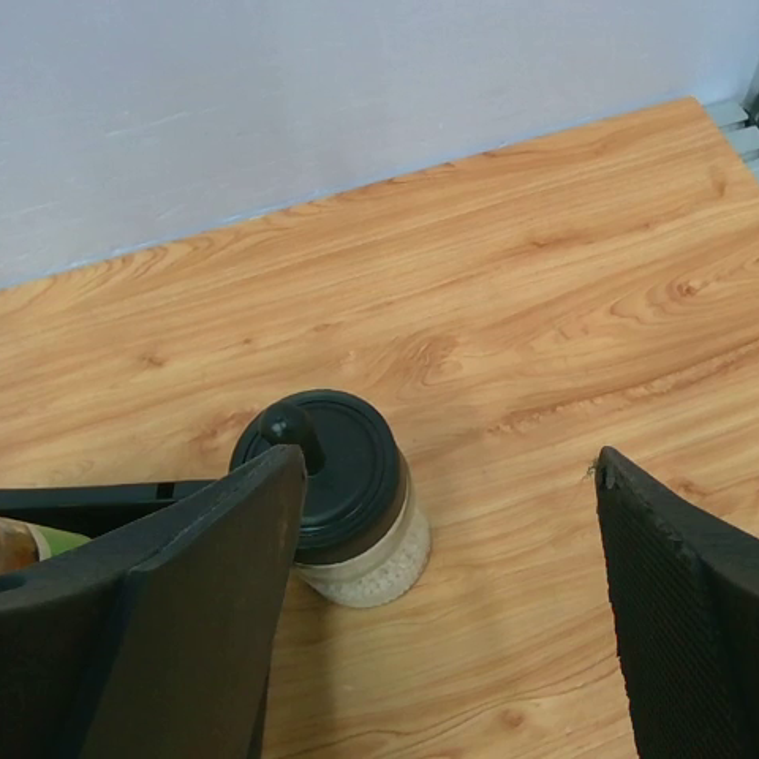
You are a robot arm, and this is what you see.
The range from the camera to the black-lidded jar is 0.253 meters.
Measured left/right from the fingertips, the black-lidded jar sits 0.035 meters to the left.
